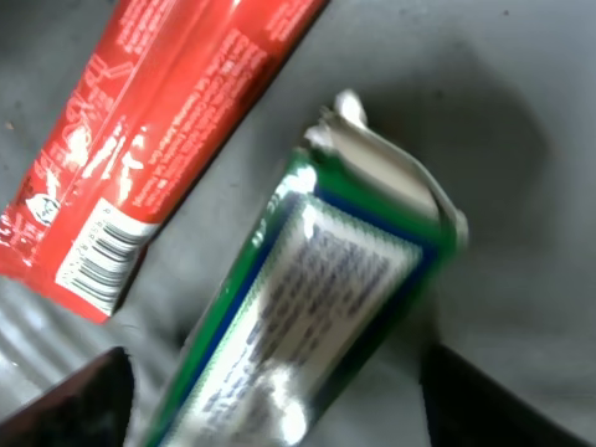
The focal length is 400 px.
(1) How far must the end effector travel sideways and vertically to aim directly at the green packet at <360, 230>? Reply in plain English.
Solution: Approximately 0.013 metres to the right and 0.045 metres up.
